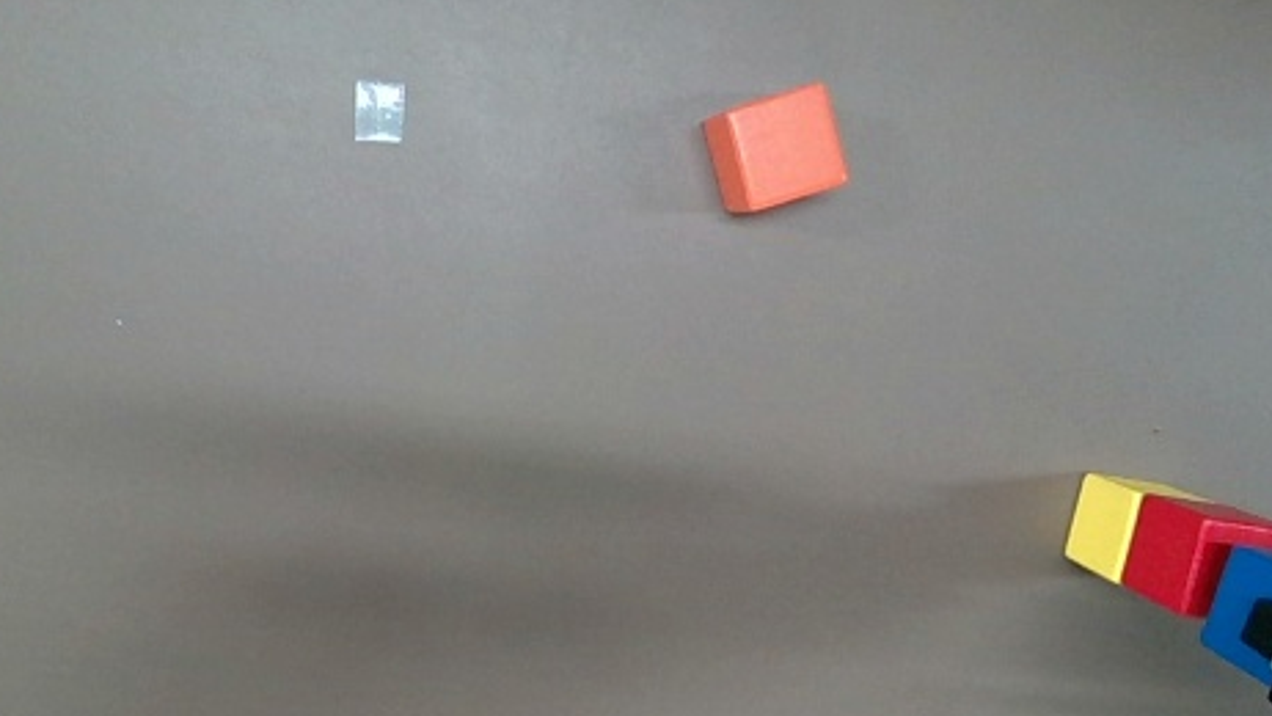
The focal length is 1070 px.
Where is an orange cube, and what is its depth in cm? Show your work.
Position in the image: (777, 147)
Opposite edges: (716, 169), (835, 132)
Size in pixels = √((835 - 716)² + (169 - 132)²) = 125 px
Physical size ≈ 5.8 cm
Distance from the camera = focal length × physical size / size in pixels = 1070 × 5.8 / 125 = 49.6 cm
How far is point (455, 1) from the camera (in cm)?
53.3
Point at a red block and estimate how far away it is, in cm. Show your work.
Position in the image: (1182, 541)
Opposite edges: (1191, 614), (1226, 507)
Size in pixels = √((1226 - 1191)² + (614 - 507)²) = 113 px
Physical size ≈ 5.3 cm
Distance from the camera = focal length × physical size / size in pixels = 1070 × 5.3 / 113 = 50.2 cm
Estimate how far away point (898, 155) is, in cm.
55.3
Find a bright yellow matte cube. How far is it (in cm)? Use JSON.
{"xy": [1108, 505], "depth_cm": 56.0}
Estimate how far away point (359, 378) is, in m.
0.562
